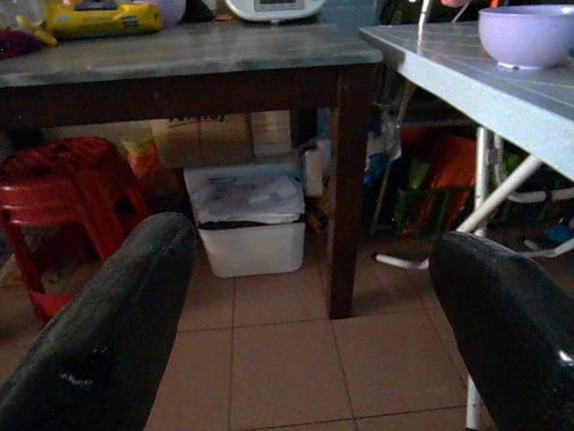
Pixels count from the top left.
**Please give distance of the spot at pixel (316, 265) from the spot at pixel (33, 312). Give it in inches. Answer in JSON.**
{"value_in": 34.9}

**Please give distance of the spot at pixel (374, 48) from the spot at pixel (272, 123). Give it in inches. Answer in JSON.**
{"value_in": 24.1}

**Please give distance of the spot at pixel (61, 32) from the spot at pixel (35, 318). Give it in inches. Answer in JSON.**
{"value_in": 31.8}

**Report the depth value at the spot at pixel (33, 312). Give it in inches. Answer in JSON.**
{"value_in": 44.0}

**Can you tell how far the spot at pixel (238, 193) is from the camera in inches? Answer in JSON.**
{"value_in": 43.9}

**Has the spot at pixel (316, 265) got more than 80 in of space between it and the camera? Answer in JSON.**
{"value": false}

